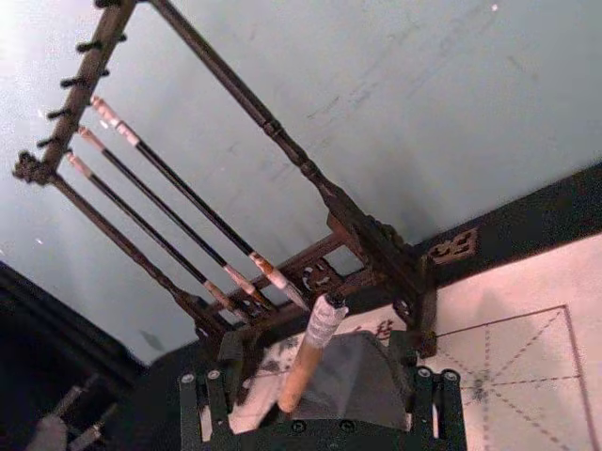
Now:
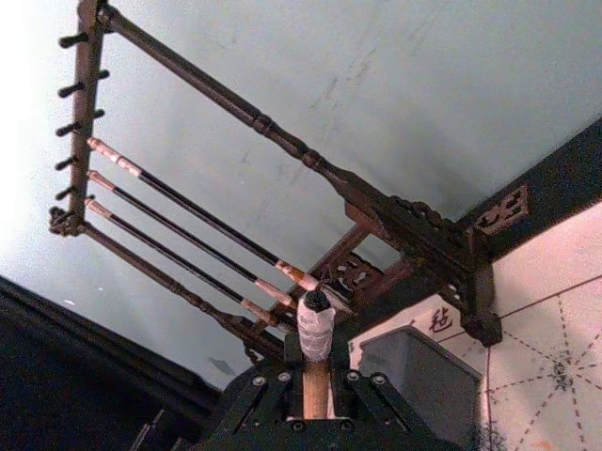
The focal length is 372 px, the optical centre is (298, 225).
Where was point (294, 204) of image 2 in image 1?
[269, 200]
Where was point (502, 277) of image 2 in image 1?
[444, 302]
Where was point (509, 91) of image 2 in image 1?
[480, 147]
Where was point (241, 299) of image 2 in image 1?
[204, 280]
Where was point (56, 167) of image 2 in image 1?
[48, 116]
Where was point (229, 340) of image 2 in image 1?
[170, 315]
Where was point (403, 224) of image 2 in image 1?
[375, 242]
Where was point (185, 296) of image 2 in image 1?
[147, 268]
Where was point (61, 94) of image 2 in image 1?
[79, 49]
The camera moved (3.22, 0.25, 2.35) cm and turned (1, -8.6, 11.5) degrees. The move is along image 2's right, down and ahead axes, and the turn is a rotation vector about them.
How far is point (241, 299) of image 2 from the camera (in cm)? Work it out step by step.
Same point in image 1: (204, 280)
Lens distortion: small
With the camera's turn undone = (204, 280) rotated by (-1, 8.6, -11.5) degrees = (274, 297)
Disparity in x = 274 - 241 = 33 px
Pixels from centre = 274 - 298 = -24 px
Depth = (focal length * move right - pixels from centre * move ahead) / disparity = (372 * 3.22 - (-24) * 2.35) / 33 = (1197.84 - (-56.4)) / 33 = 1254.24 / 33 = 38.0 cm
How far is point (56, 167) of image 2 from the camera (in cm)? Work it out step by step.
Same point in image 1: (48, 116)
Lens distortion: small
With the camera's turn undone = (48, 116) rotated by (-1, 8.6, -11.5) degrees = (109, 174)
Disparity in x = 109 - 56 = 53 px
Pixels from centre = 109 - 298 = -189 px
Depth = (focal length * move right - pixels from centre * move ahead) / disparity = (372 * 3.22 - (-189) * 2.35) / 53 = (1197.84 - (-444.15)) / 53 = 1641.99 / 53 = 31.0 cm
